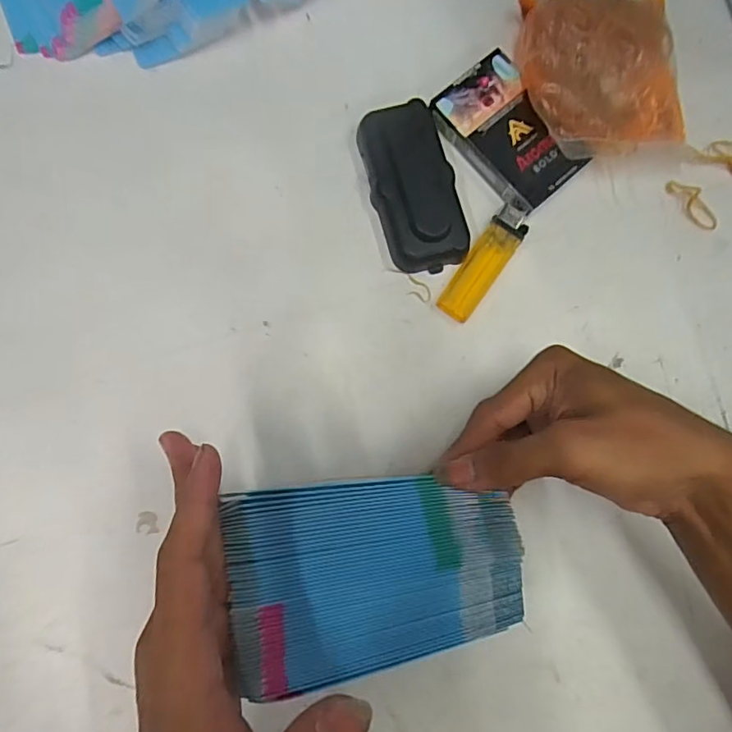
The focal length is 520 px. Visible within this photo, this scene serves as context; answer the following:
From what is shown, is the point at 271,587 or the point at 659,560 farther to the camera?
the point at 659,560

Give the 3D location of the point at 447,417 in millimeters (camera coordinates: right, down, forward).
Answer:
(51, 32, 328)

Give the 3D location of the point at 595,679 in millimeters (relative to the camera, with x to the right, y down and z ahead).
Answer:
(137, 188, 314)

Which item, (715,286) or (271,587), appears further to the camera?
(715,286)

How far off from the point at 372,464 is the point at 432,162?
0.634 ft

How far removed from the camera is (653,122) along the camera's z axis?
34.9 centimetres

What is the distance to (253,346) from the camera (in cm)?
32.7

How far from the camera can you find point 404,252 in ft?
1.08

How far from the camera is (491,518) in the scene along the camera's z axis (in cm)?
26.6

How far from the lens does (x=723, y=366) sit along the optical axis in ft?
1.13

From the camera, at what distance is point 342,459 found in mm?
321

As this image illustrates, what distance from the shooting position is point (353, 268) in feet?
1.11

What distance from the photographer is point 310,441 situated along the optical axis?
12.71 inches

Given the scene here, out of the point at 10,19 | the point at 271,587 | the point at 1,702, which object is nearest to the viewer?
the point at 271,587

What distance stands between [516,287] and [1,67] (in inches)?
14.03

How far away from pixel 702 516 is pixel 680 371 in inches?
5.23

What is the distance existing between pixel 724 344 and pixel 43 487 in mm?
440

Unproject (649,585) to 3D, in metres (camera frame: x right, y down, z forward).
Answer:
(0.174, 0.135, 0.322)

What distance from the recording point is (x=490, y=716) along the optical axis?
30.7 cm

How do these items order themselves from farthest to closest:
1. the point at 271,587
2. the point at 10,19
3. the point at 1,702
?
the point at 10,19 > the point at 1,702 > the point at 271,587

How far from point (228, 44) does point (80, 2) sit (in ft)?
0.28

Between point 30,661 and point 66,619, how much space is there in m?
0.03

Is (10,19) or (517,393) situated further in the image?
(10,19)
